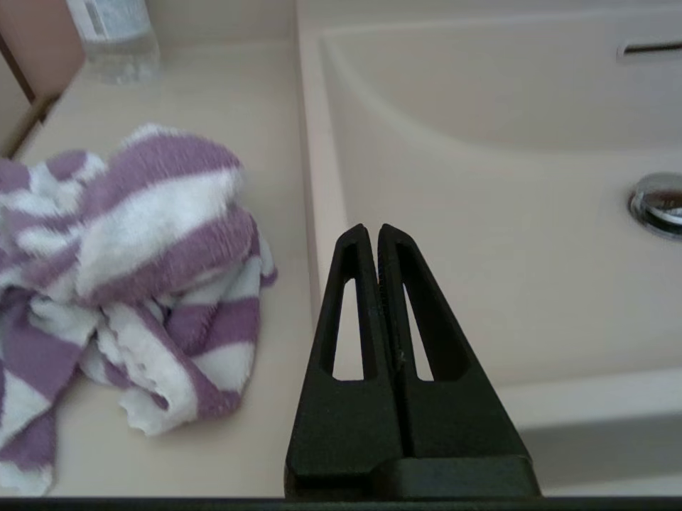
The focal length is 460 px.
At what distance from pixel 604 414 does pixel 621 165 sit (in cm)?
33.3

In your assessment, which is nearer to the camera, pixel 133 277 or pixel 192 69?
pixel 133 277

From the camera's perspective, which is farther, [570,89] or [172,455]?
[570,89]

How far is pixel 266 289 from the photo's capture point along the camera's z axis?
25.7 cm

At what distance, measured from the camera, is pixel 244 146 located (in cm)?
35.7

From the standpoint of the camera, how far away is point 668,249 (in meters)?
0.33

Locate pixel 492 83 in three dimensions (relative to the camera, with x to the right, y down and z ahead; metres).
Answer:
(0.129, -0.147, 0.398)

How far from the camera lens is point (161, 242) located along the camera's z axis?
18.7cm

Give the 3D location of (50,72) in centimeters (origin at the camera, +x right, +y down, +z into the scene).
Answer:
(-30.6, -19.3, 47.9)

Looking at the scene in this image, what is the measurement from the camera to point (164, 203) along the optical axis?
19.1cm

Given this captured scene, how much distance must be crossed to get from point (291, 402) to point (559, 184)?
0.974 feet

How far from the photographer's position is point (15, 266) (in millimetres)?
218

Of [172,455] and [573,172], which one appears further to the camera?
[573,172]

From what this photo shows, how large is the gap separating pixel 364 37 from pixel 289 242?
0.19 m

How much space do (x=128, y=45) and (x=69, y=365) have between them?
12.52 inches

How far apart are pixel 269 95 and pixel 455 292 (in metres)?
0.24

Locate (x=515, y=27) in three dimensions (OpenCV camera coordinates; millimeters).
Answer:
(142, -186, 378)

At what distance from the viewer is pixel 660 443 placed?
16.2 cm

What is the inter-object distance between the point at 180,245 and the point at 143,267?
0.02 metres

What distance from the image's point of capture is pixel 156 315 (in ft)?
0.69

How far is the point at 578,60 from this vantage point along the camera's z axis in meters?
0.39
